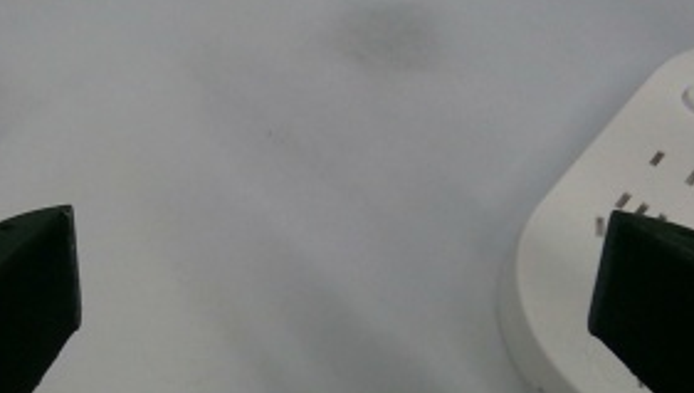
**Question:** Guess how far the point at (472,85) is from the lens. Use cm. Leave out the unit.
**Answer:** 27.3

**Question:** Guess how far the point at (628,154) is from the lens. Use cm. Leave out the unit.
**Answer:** 21.4

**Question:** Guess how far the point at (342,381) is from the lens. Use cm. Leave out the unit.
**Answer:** 20.4

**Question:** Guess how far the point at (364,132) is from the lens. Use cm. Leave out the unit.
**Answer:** 26.1

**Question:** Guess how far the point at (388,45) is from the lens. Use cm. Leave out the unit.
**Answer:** 28.9

